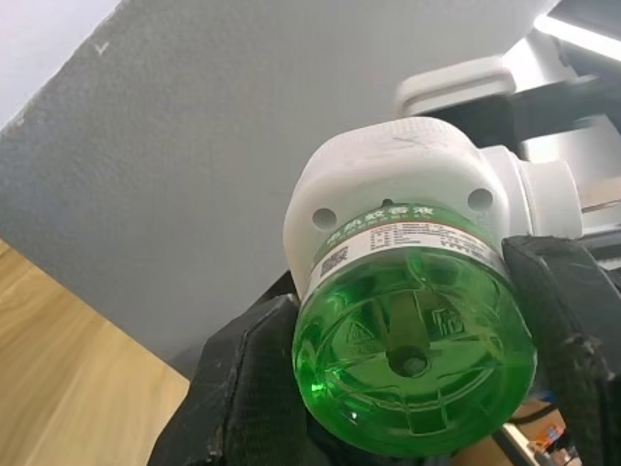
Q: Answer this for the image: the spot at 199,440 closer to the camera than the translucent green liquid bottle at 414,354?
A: Yes.
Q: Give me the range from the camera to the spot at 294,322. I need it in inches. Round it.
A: 4
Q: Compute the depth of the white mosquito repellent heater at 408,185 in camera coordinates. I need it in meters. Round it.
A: 0.12
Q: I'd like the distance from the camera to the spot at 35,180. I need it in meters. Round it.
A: 0.70
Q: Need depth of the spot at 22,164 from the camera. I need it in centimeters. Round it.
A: 69
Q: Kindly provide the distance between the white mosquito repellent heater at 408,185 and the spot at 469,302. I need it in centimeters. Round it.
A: 3
